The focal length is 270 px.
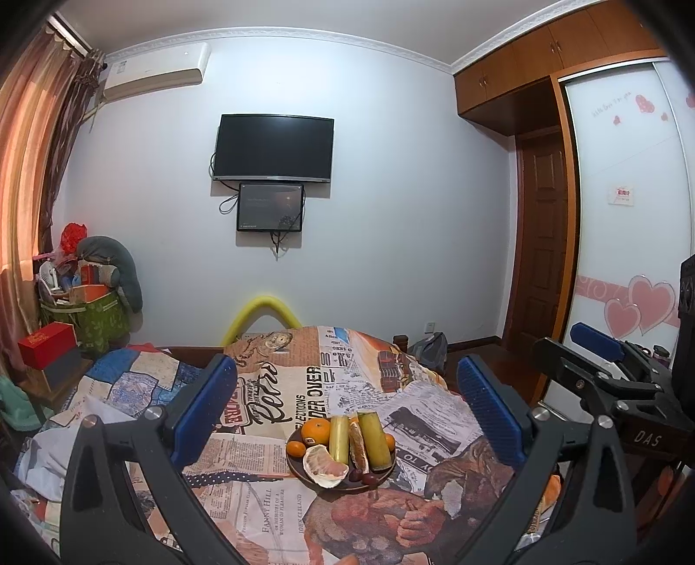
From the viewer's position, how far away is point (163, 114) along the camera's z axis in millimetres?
1222

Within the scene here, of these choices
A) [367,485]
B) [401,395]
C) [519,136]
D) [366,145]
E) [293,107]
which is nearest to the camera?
[367,485]

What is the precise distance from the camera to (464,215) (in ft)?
6.515

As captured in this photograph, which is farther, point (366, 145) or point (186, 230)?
point (366, 145)

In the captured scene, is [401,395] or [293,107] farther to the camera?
[293,107]

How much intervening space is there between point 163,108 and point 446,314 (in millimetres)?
2700

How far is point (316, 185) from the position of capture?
1625 mm

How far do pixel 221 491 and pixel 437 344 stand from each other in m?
1.700

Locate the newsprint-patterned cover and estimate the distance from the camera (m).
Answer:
(269, 491), 0.299 m

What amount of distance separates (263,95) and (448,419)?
1.948m

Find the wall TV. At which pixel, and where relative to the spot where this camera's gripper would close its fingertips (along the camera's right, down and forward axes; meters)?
[274,147], offset (-0.448, -0.842, 1.306)

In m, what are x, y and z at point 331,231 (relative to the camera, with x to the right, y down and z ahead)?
(-0.109, -0.318, 1.708)

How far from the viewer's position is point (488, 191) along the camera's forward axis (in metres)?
2.023

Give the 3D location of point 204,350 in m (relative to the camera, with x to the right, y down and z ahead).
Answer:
(-0.613, 0.299, 0.991)

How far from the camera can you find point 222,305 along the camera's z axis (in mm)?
1583

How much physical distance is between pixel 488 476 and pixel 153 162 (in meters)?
2.126

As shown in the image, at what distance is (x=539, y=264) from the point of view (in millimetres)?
1848

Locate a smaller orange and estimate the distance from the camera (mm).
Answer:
(295, 449), 381 mm

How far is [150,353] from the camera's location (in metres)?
0.885

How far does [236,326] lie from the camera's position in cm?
158.3
